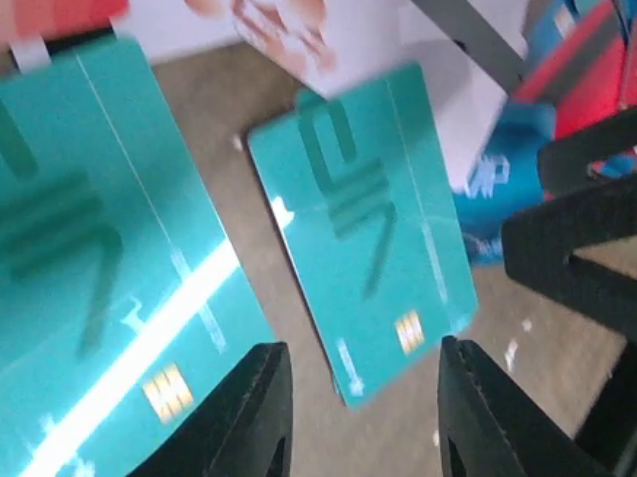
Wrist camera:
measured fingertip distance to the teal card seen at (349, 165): 63 millimeters
